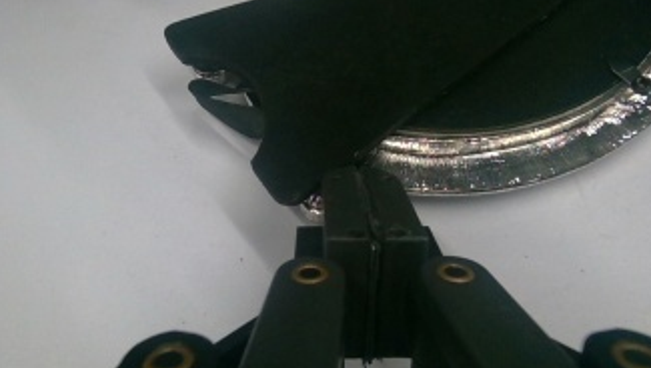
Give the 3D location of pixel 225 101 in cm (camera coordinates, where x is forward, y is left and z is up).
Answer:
(12.2, 2.8, 2.4)

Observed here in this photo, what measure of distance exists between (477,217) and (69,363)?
105 millimetres

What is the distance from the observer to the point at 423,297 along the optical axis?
6.5 centimetres

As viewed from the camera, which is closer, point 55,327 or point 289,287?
point 289,287

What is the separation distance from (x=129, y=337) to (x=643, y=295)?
12.4 cm

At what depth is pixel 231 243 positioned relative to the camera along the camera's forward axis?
0.111 metres

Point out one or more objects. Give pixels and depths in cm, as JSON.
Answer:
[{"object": "black easel stand", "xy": [377, 57], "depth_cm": 11.9}]

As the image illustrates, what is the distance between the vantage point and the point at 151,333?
0.328 ft

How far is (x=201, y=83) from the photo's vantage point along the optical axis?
12.2 cm

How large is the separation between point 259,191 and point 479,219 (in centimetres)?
6.0

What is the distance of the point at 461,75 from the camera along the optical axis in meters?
0.119

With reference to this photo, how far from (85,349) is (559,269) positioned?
0.116 m

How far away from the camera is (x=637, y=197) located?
0.122 metres

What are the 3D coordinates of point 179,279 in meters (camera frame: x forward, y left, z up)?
(0.106, 0.036, -0.023)

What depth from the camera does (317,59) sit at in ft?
0.388

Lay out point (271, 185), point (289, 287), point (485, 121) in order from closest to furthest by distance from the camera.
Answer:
point (289, 287)
point (271, 185)
point (485, 121)

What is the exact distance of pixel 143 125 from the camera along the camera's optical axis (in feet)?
0.417

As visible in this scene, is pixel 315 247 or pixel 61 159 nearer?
pixel 315 247
